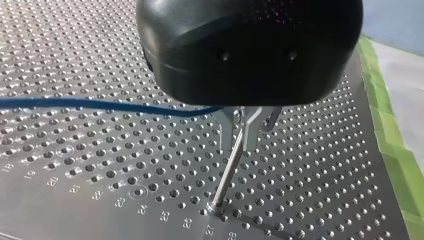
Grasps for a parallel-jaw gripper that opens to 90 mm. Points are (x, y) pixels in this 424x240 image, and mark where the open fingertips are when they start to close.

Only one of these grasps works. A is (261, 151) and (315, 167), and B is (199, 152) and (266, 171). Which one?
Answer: B

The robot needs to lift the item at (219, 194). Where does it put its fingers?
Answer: [[212, 156], [252, 165]]

